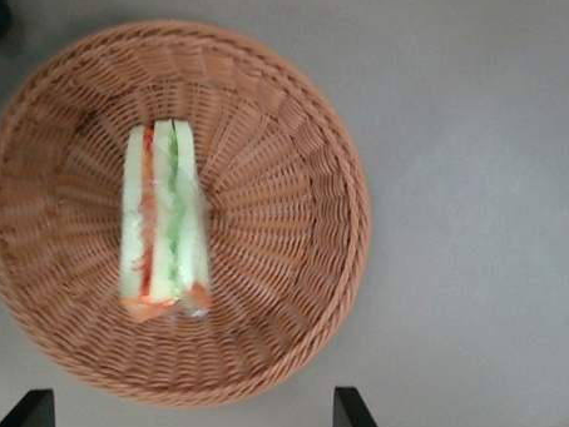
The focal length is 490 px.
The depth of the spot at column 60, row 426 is 45.0 centimetres.
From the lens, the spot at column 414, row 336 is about 43.4 centimetres away.
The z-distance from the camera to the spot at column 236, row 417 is 44.8 centimetres.
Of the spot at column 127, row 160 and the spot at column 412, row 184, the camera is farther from the spot at column 412, row 184.
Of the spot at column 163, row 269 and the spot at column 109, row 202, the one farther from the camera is the spot at column 109, row 202.
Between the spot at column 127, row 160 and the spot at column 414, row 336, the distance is 28.4 centimetres.
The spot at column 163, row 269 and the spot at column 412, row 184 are 21.9 centimetres apart.
